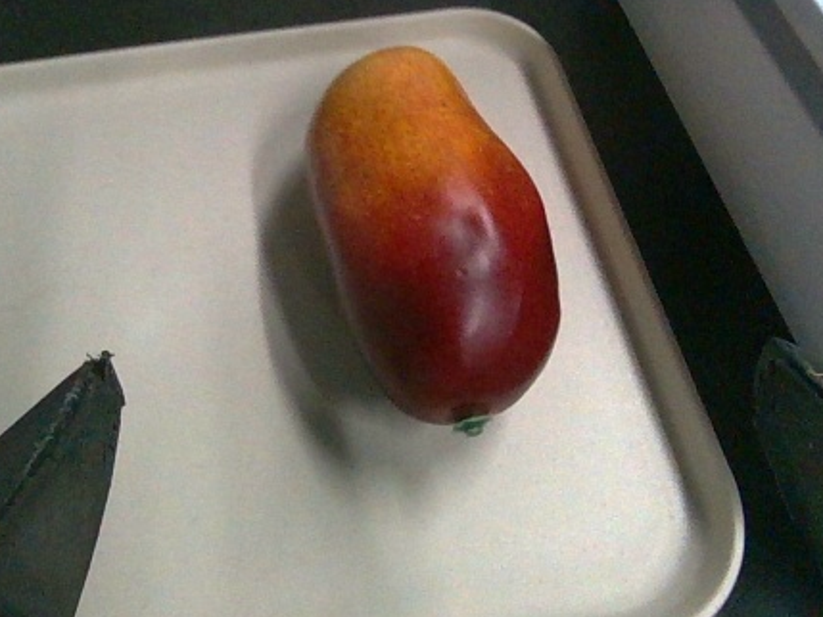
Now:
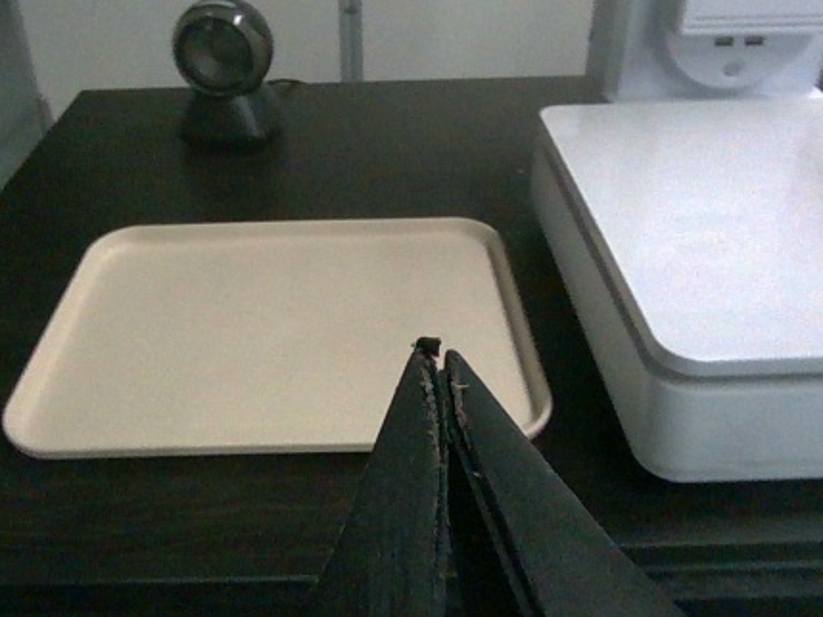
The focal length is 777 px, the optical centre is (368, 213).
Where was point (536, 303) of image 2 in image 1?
[648, 208]
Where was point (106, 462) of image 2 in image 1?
out of view
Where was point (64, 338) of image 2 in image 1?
out of view
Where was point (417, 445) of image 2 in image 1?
on the gripper
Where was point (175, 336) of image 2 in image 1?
out of view
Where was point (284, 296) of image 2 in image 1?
[135, 233]
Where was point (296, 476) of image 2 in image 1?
out of view
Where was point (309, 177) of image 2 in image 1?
out of view
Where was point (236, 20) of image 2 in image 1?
out of view
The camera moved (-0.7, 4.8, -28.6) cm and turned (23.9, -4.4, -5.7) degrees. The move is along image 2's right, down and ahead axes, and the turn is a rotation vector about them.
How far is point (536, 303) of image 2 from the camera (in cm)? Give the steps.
In image 1: (648, 208)
Lens distortion: small
With the camera's turn undone = (648, 208) rotated by (-23.9, 4.4, 5.7) degrees = (732, 594)
Shift in y = 594 − 303 = 291 px
Pixels from centre = 594 − 213 = 381 px
Depth = (focal length × move down − pixels from centre × move ahead) / shift = (777 × 4.8 − 381 × (-28.6)) / 291 = (3729.6 − (-10896.6)) / 291 = 14626.2 / 291 = 50.3 cm
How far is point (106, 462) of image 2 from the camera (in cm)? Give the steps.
In image 1: out of view, so can't triangulate
Depth ≈ 40.4 cm
